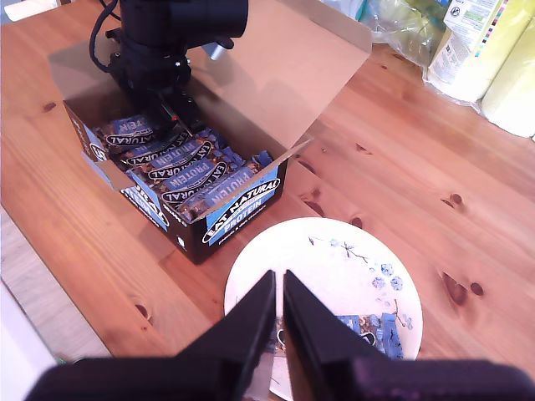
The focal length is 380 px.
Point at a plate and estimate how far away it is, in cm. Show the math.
Position in the image: (344, 265)
Edges: (236, 260), (419, 300)
Span in pixels = √((419 − 236)² + (300 − 260)²) = 187 px
Real span ≈ 19.0 cm
Distance = focal length × real span ÷ span in pixels = 380 × 19.0 ÷ 187 = 38.6 cm
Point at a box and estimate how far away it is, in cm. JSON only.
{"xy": [262, 93], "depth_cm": 44.2}
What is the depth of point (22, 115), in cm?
53.9
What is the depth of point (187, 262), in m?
0.42
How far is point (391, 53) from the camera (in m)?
0.71
